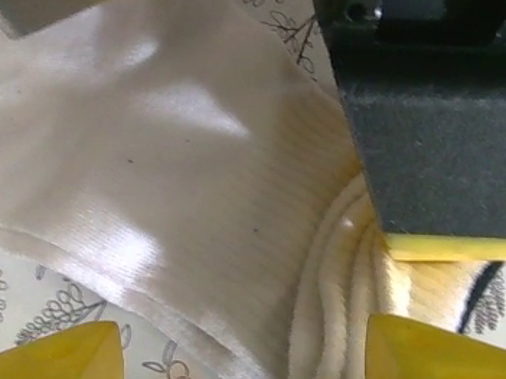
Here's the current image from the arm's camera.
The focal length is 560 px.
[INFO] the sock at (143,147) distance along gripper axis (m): 0.069
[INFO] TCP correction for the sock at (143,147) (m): 0.026 left / 0.003 up
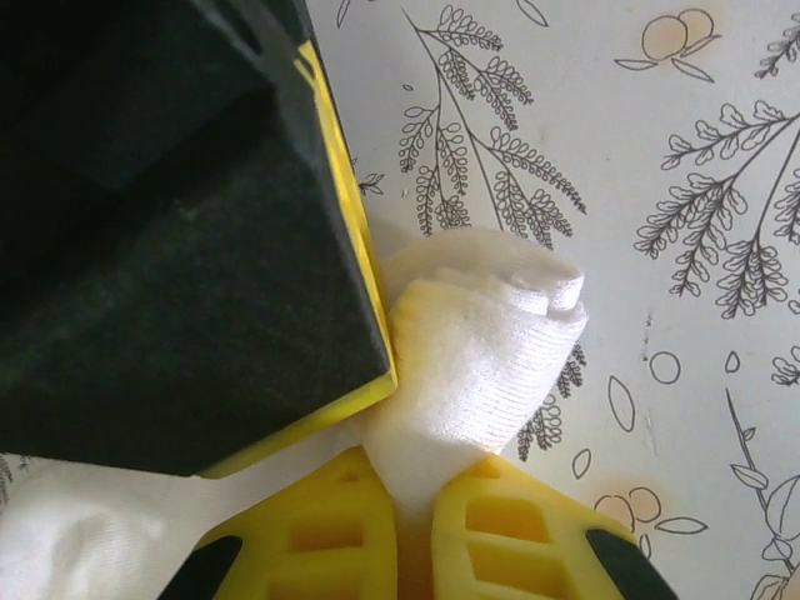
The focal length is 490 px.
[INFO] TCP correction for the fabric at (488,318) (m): 0.012 right / 0.035 up
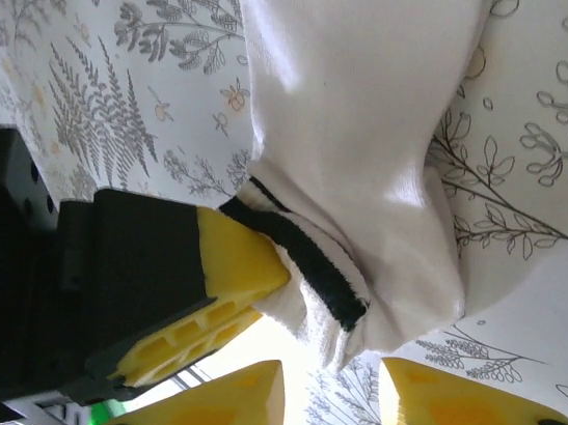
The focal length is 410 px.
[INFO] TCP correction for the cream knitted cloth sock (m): 0.008 right / 0.066 up
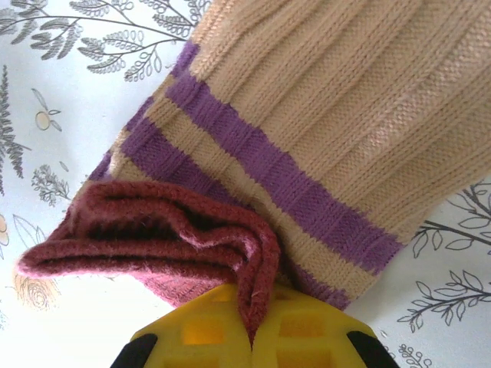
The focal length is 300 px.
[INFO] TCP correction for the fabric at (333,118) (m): 0.019 right / 0.056 up
